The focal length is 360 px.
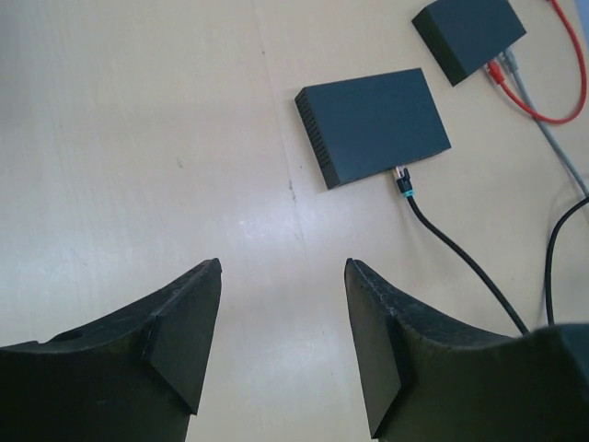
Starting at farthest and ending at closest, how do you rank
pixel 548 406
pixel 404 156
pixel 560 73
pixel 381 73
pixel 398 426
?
pixel 560 73
pixel 381 73
pixel 404 156
pixel 398 426
pixel 548 406

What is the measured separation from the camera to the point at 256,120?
0.343 m

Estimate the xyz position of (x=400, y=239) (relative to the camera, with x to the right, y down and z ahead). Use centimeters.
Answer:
(11.1, 1.5, 38.6)

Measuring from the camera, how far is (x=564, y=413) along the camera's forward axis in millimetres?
33

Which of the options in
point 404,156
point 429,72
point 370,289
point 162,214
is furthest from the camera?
point 429,72

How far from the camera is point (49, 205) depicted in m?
0.266

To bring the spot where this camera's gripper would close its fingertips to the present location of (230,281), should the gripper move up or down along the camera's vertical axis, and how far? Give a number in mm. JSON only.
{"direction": "down", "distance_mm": 31}

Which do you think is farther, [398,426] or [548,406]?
[398,426]

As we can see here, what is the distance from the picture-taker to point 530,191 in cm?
48.3

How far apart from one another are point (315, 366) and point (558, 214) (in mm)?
413

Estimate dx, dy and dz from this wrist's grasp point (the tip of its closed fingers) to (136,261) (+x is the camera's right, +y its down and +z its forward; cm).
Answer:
(-12.1, 1.2, 13.4)

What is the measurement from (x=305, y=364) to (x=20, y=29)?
0.358 metres

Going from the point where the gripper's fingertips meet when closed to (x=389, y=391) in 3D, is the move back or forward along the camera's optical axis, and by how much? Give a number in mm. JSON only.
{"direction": "back", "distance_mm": 69}

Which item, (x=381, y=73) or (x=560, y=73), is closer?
(x=381, y=73)

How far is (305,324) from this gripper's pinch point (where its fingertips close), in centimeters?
19.5

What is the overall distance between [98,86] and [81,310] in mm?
180

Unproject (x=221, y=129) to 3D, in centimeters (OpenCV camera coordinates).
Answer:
(-6.9, -8.8, 32.8)

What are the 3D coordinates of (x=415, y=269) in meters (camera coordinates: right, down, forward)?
(0.128, 0.046, 0.387)

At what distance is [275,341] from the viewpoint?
0.316 m

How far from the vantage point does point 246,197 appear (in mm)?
327

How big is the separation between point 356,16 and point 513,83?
25.9 centimetres

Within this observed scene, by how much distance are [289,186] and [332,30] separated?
0.191 meters

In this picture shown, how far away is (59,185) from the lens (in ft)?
0.888

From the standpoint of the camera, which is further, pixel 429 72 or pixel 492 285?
pixel 429 72

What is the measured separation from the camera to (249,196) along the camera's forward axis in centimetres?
32.9

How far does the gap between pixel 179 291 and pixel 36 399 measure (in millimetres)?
55

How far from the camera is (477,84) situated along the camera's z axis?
47.5 cm
